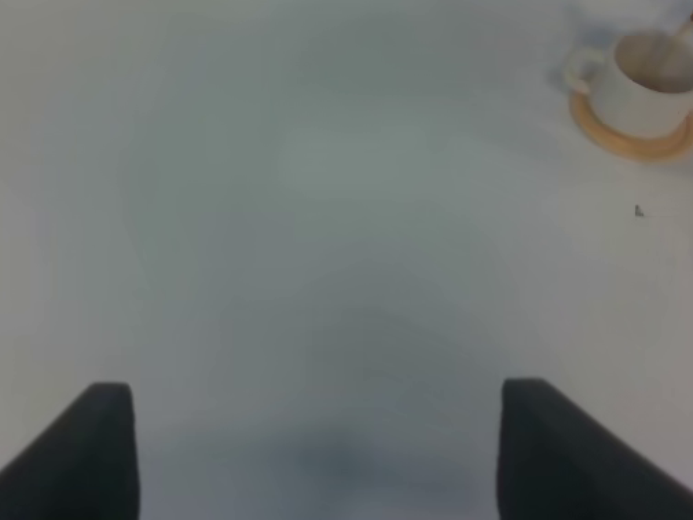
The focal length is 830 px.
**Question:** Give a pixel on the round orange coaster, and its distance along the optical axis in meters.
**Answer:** (642, 149), 0.478 m

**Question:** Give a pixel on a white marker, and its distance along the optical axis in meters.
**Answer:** not in this picture

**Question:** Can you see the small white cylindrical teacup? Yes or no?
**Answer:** yes

